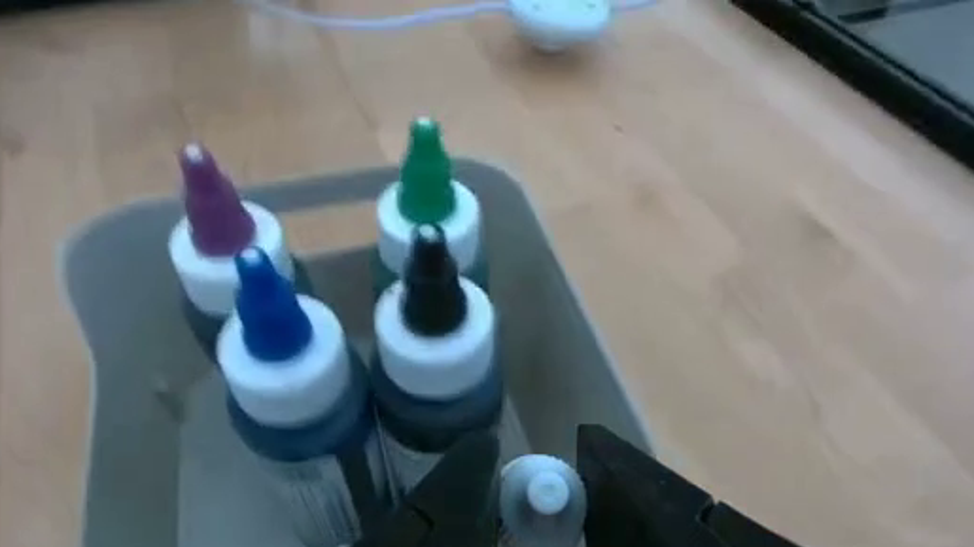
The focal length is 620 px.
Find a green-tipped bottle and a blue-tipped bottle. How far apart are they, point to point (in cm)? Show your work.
Green-tipped bottle: at (426, 199), depth ≈ 14.9 cm
Blue-tipped bottle: at (299, 405), depth ≈ 13.1 cm
Offset in the image plane ≈ 5.5 cm
Depth offset = 14.9 − 13.1 = 1.8 cm
Distance = √(offset in the image plane² + depth offset²) = √(5.5² + 1.8²) = 5.8 cm
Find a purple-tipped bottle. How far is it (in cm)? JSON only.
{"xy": [224, 226], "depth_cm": 14.4}
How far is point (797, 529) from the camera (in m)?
0.214
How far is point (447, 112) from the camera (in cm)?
35.8
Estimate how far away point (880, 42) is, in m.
0.420
